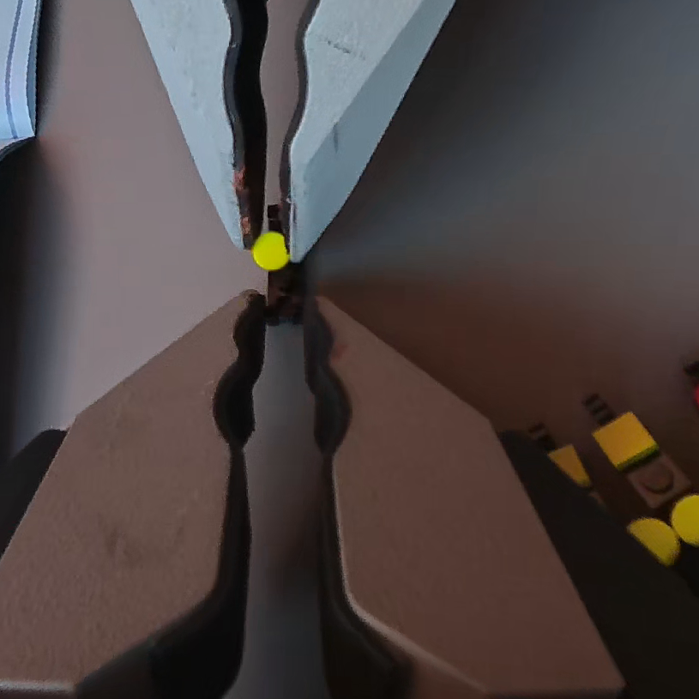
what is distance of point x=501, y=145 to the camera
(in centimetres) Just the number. 16.0
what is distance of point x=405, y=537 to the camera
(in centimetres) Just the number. 8.0
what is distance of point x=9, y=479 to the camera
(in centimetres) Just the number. 8.3
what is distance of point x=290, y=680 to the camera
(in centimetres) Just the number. 13.6
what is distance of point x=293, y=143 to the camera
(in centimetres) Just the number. 12.3
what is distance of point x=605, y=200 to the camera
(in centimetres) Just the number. 15.3
